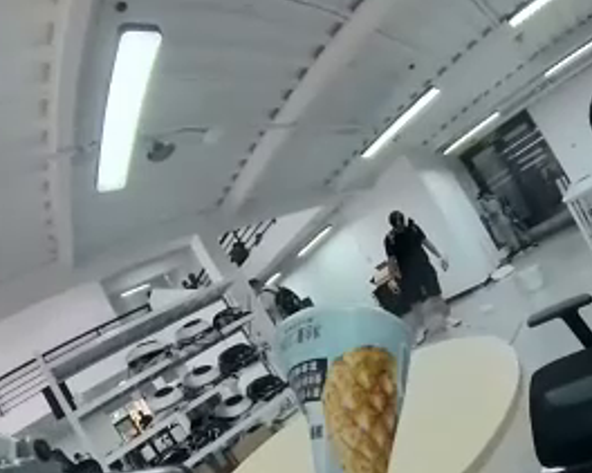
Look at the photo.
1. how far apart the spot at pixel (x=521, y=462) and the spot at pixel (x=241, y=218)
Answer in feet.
12.3 feet
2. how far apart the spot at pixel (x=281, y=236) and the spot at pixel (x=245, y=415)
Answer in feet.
9.2 feet
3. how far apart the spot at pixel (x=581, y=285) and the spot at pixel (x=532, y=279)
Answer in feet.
2.5 feet
